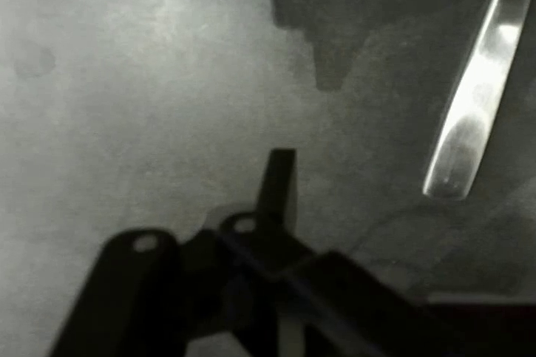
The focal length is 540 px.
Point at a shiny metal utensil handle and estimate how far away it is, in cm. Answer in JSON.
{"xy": [476, 99], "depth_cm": 19.3}
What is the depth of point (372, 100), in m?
0.193
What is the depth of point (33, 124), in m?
0.194
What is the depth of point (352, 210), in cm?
21.9
